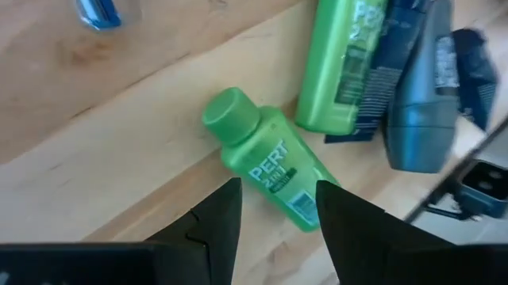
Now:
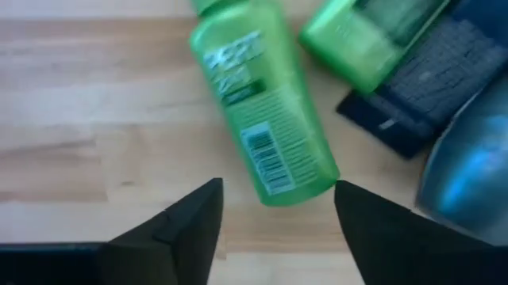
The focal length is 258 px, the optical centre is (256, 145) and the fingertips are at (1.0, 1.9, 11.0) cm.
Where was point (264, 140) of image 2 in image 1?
[303, 200]
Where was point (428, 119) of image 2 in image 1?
[376, 117]
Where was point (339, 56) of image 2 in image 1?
[331, 128]
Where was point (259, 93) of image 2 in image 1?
[293, 176]
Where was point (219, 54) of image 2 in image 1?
[261, 167]
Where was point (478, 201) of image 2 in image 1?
[426, 157]
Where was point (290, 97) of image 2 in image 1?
[310, 166]
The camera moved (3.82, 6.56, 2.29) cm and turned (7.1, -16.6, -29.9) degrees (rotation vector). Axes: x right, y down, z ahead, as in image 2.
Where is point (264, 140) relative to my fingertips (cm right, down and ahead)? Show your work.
Same point in image 1: (303, 200)
Lens distortion: small
Corrected for the turn = (303, 200) rotated by (-7.1, 16.6, 29.9) degrees = (338, 279)
Parallax in y = 279 - 140 = 139 px
Pixels from centre = 279 - 145 = 134 px
Depth = (focal length * move down - pixels from centre * move ahead) / parallax = (258 * 6.56 - 134 * 2.29) / 139 = (1692.48 - 306.86) / 139 = 1385.62 / 139 = 10.0 cm
Right of the camera = (x - centre x) * depth / focal length = (264 - 256) * 10.0 / 258 = 0.3 cm
Down from the camera = (y - centre y) * depth / focal length = (140 - 145) * 10.0 / 258 = -0.2 cm
Offset = (right, down, depth) - fingertips = (0.3, -0.2, 10.0) - (1.0, 1.9, 11.0) = (-0.7, -2.1, -1.0) cm
Is that point where the fingertips would close? no
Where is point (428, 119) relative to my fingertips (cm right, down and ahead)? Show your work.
Same point in image 1: (376, 117)
Lens distortion: small
Corrected for the turn = (376, 117) rotated by (-7.1, 16.6, 29.9) degrees = (471, 245)
Parallax in y = 245 - 119 = 126 px
Pixels from centre = 245 - 145 = 100 px
Depth = (focal length * move down - pixels from centre * move ahead) / parallax = (258 * 6.56 - 100 * 2.29) / 126 = (1692.48 - 229) / 126 = 1463.48 / 126 = 11.6 cm
Right of the camera = (x - centre x) * depth / focal length = (428 - 256) * 11.6 / 258 = 7.7 cm
Down from the camera = (y - centre y) * depth / focal length = (119 - 145) * 11.6 / 258 = -1.2 cm
Offset = (right, down, depth) - fingertips = (7.7, -1.2, 11.6) - (1.0, 1.9, 11.0) = (6.7, -3.1, 0.6) cm
Is that point where the fingertips would close? no
